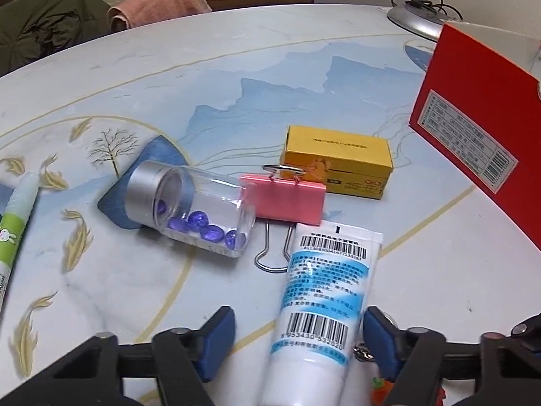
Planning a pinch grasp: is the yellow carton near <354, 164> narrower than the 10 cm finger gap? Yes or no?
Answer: Yes
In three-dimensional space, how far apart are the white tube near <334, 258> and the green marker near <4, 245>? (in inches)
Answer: Roughly 7.9 in
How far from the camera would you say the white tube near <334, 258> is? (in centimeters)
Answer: Roughly 18.1 cm
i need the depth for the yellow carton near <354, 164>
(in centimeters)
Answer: Roughly 21.7 cm
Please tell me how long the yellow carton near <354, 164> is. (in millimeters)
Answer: Roughly 72 mm
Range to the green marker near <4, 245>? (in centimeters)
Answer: Roughly 15.4 cm
